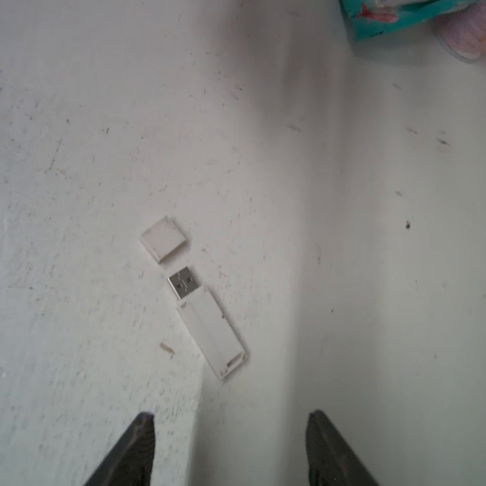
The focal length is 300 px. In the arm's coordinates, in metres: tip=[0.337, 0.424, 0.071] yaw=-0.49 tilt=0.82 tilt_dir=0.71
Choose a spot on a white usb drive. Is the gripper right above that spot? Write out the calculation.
White usb drive: at (211, 332)
Where the gripper would land: (192, 401)
Error right in the picture ≈ 0.006 m
Error up in the picture ≈ 0.031 m
Picture right, in the arm's axes = (cos(yaw), sin(yaw)) = (cos(-0.49), sin(-0.49)) = (0.882, -0.471)
Picture up, in the arm's axes = (-sin(yaw), cos(yaw)) = (0.471, 0.882)
Move = error right × picture right + error up × picture up = 0.006 × (0.882, -0.471) + 0.031 × (0.471, 0.882) = (0.020, 0.025) m
Target = tip + move = (0.337, 0.424) + (0.020, 0.025) = (0.357, 0.449) m
Length of the move = √(0.020² + 0.025²) = 0.032 m
Lined up (within 0.02 m)? 0.032 ≥ 0.02, so no
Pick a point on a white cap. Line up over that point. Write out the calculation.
White cap: at (163, 239)
Where the gripper would land: (192, 401)
Error right in the picture ≈ -0.021 m
Error up in the picture ≈ 0.073 m
Picture right, in the arm's axes = (cos(yaw), sin(yaw)) = (cos(-0.49), sin(-0.49)) = (0.882, -0.471)
Picture up, in the arm's axes = (-sin(yaw), cos(yaw)) = (0.471, 0.882)
Move = error right × picture right + error up × picture up = -0.021 × (0.882, -0.471) + 0.073 × (0.471, 0.882) = (0.016, 0.074) m
Target = tip + move = (0.337, 0.424) + (0.016, 0.074) = (0.353, 0.498) m
Length of the move = √(0.016² + 0.074²) = 0.076 m
Lined up to begin with (within 0.02 m)? 0.076 ≥ 0.02, so no
